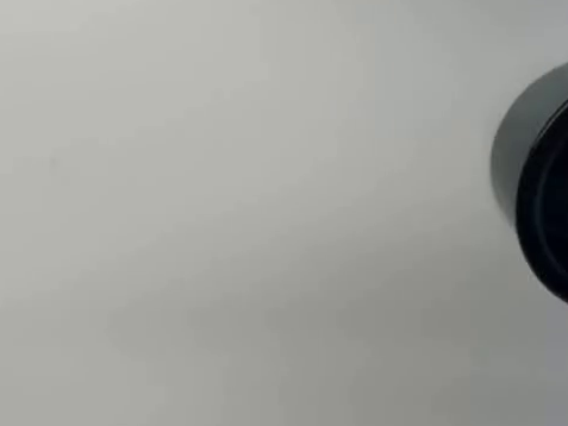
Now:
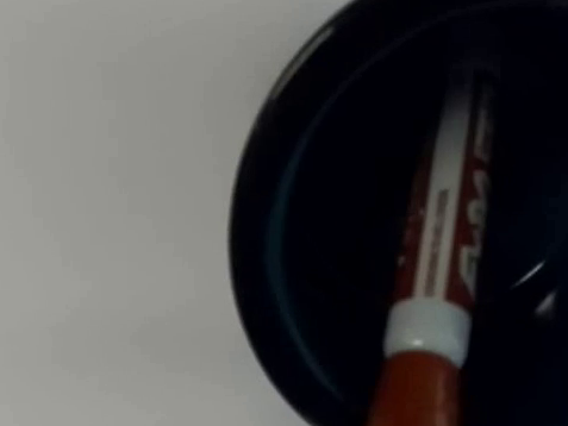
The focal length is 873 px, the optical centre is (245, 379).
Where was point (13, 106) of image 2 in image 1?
[344, 147]
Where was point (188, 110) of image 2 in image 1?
[445, 137]
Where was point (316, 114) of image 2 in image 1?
[557, 147]
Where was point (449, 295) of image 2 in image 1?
out of view
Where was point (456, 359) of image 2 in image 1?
out of view
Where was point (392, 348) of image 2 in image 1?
out of view
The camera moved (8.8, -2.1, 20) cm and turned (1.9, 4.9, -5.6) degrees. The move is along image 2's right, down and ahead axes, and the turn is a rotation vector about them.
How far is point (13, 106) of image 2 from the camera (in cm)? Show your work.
In image 1: (344, 147)
Lens distortion: small
With the camera's turn undone = (344, 147) rotated by (-1.9, -4.9, 5.6) degrees = (289, 186)
Disparity in x = 289 - 13 = 276 px
Pixels from centre = 289 - 245 = 44 px
Depth = (focal length * move right - pixels from centre * move ahead) / disparity = (873 * 8.8 - 44 * 20) / 276 = (7682.4 - 880) / 276 = 6802.4 / 276 = 24.6 cm
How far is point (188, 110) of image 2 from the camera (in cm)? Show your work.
In image 1: (445, 137)
Lens distortion: small
With the camera's turn undone = (445, 137) rotated by (-1.9, -4.9, 5.6) degrees = (387, 188)
Disparity in x = 387 - 188 = 199 px
Pixels from centre = 387 - 245 = 142 px
Depth = (focal length * move right - pixels from centre * move ahead) / disparity = (873 * 8.8 - 142 * 20) / 199 = (7682.4 - 2840) / 199 = 4842.4 / 199 = 24.3 cm
